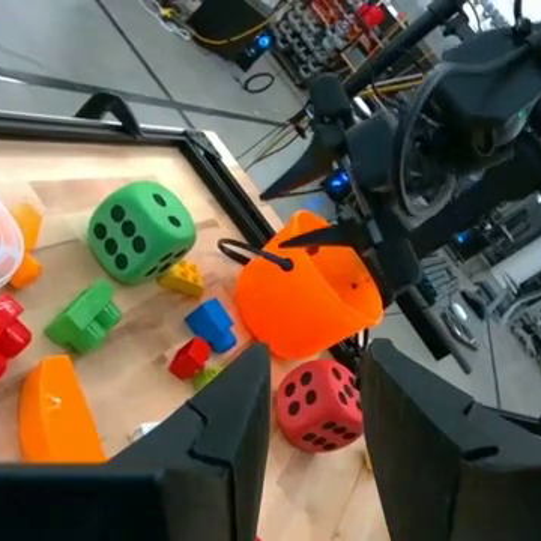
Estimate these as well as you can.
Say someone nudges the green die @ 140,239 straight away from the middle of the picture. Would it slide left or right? left
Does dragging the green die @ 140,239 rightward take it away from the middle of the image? no
